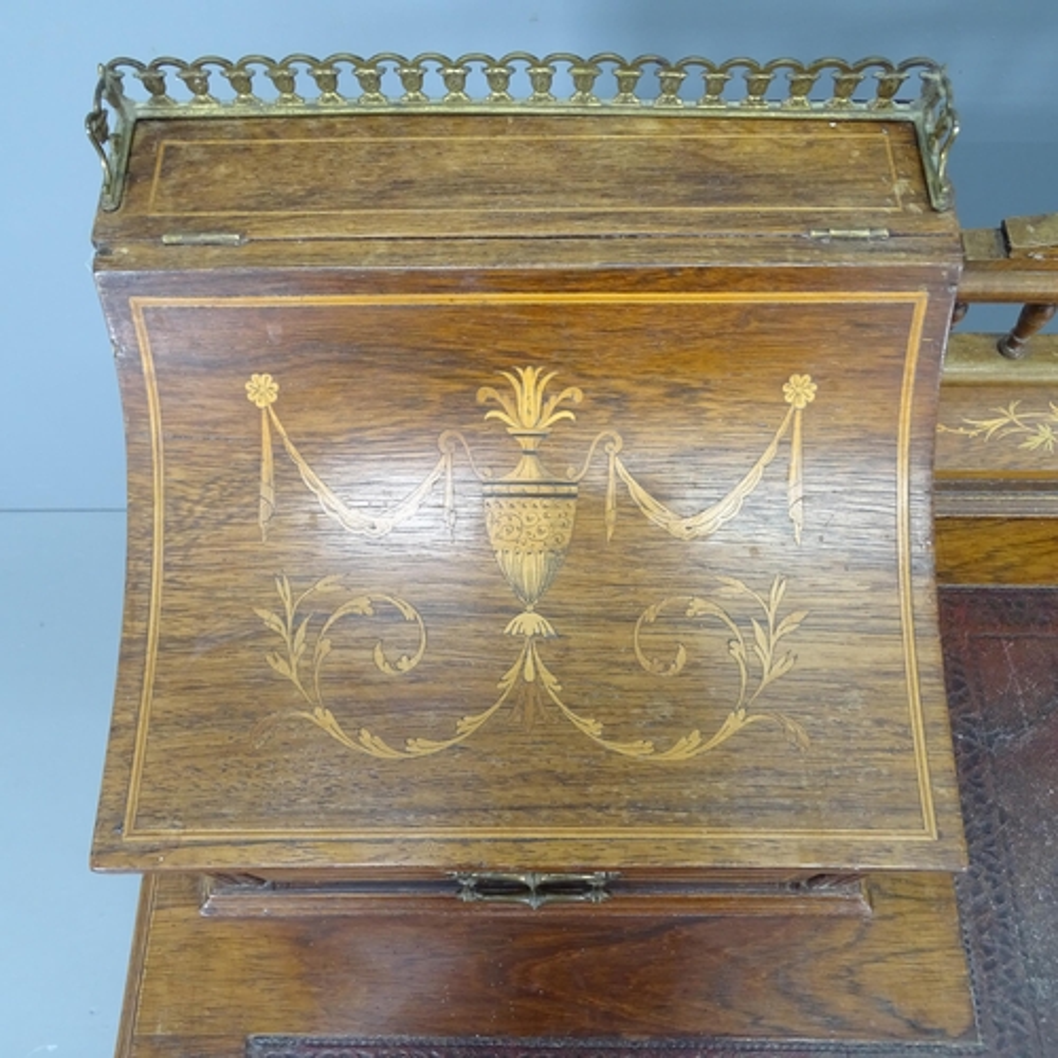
Estimate the distance from the camera to the spot at pixel (559,178).
673 mm

how far between the spot at pixel (997,288) and the slanted desk lid seen at (527,566)
224 mm

Kindly provide the distance between the spot at pixel (618,635) and the spot at pixel (559,178).
171 mm

What distance is the slanted desk lid seen at (527,566) from the camera at?
680 mm

How far is the spot at pixel (618,635) from me, looking through this camera?
678 mm

Are the camera and the spot at pixel (997,288) more than 900 mm apart?
nope

How much distance separates the camera from the spot at pixel (796,832)?
656 mm

